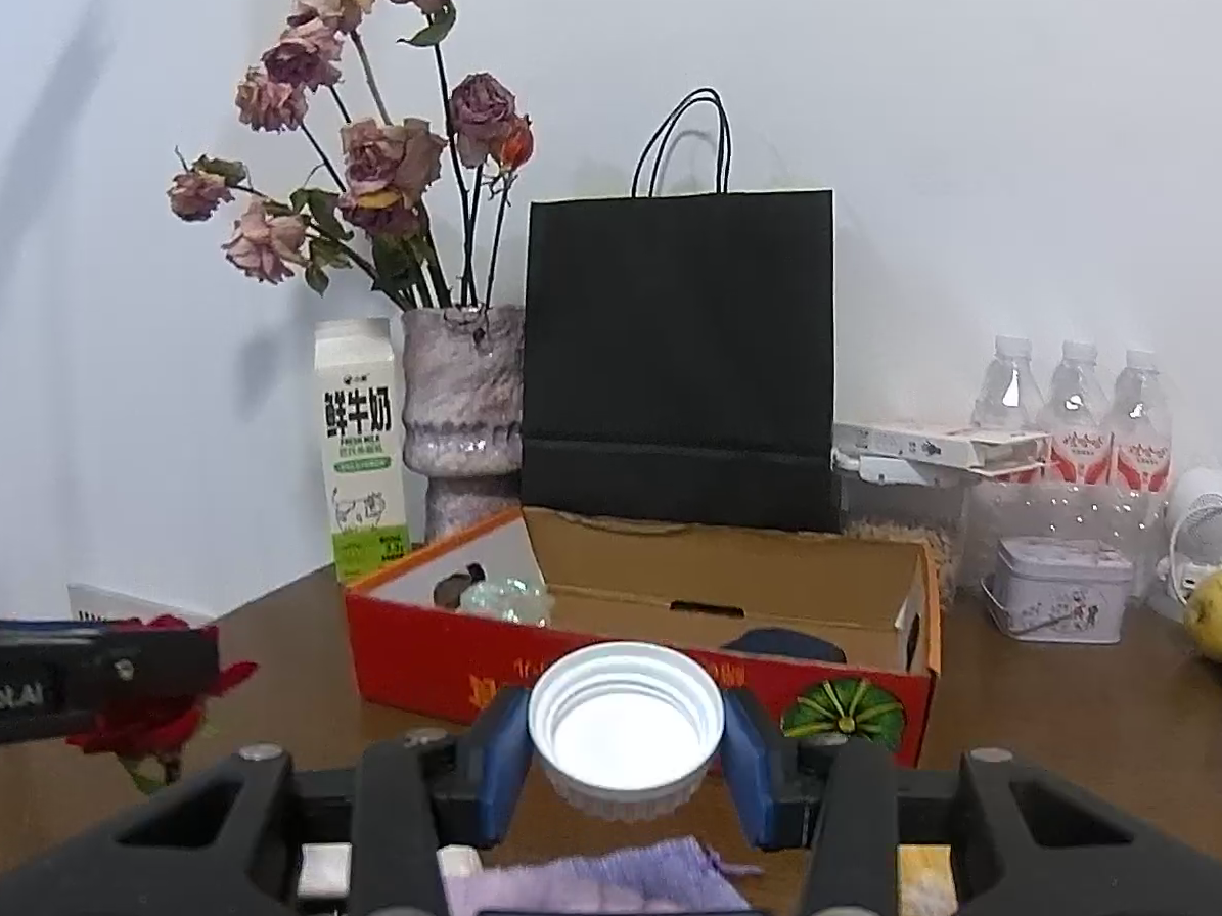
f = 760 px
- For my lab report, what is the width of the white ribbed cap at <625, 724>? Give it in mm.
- I'd put it at 33 mm.
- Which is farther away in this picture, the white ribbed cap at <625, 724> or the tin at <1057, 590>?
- The tin is the farther one.
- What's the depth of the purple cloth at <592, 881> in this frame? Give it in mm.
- That's 281 mm.
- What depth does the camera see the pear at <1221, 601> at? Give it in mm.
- About 435 mm.
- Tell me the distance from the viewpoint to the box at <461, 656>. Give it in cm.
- About 40.8 cm.
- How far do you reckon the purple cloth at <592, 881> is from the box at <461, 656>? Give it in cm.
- Approximately 16.4 cm.
